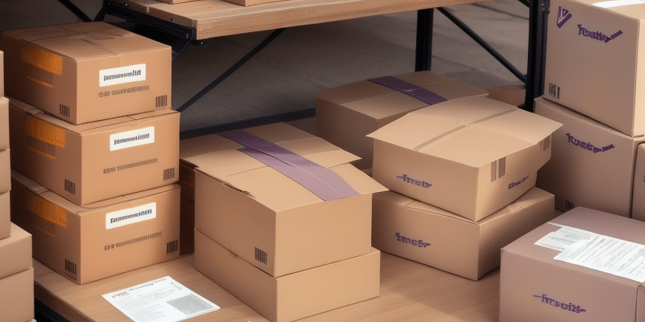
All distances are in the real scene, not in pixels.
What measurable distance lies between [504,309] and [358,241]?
43 centimetres

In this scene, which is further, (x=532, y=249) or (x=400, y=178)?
(x=400, y=178)

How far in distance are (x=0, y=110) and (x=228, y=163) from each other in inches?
27.0

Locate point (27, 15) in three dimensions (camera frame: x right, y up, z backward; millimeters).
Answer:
(-2694, 1329, -8347)

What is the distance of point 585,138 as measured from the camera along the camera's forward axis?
9.04ft

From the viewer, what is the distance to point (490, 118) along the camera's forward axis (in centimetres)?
285

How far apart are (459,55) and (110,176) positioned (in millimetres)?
4891

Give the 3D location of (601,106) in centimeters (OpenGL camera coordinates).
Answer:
(83, 16, -268)

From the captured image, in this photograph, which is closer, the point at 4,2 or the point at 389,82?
the point at 389,82

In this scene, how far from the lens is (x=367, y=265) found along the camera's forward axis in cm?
251

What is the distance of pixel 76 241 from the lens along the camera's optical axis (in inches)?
99.2

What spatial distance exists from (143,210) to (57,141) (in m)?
0.31

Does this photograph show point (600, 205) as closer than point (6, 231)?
No

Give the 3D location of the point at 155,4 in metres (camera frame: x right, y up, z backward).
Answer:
(-0.50, 0.47, -2.74)

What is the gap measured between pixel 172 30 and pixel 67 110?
1.31 feet

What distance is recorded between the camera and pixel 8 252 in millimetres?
2252

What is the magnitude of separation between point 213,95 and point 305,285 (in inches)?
141

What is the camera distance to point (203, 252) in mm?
2649

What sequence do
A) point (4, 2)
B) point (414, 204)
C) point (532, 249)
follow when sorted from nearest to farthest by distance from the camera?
point (532, 249) < point (414, 204) < point (4, 2)

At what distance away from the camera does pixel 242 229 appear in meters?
2.43

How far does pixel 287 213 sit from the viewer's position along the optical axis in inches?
90.8

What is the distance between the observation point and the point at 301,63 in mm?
6616

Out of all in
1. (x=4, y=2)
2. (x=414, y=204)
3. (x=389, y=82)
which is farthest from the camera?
(x=4, y=2)
